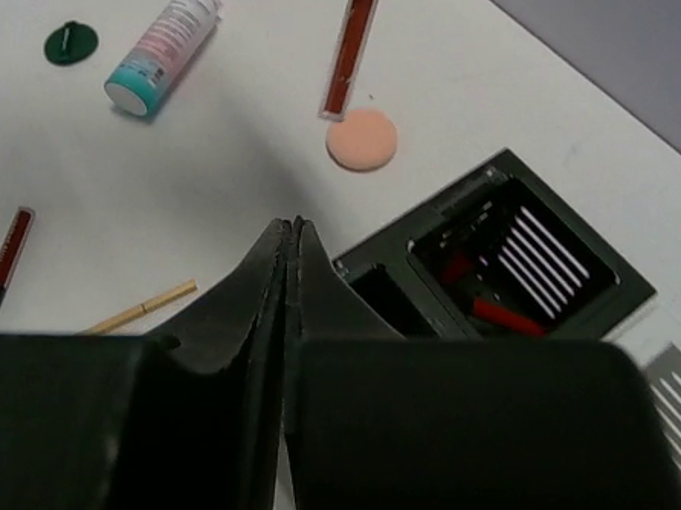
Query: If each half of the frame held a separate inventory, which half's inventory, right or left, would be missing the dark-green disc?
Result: right
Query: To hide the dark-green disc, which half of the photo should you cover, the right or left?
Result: left
